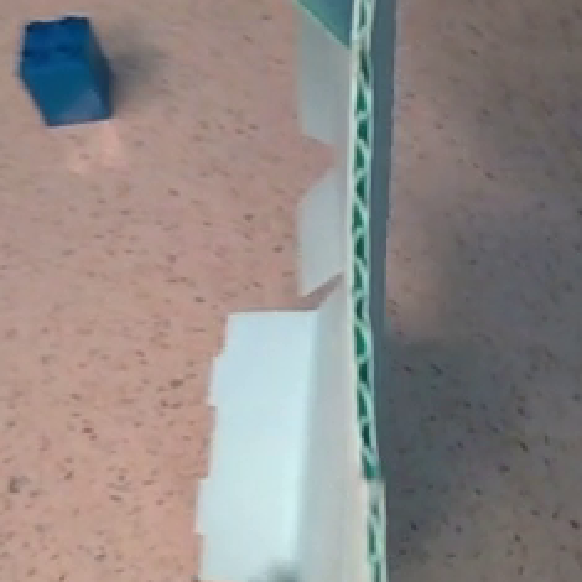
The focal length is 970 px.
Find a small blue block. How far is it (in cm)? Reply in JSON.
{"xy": [63, 68], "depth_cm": 44.0}
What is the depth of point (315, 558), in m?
0.342
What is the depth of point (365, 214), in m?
0.066
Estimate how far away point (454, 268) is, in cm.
40.9
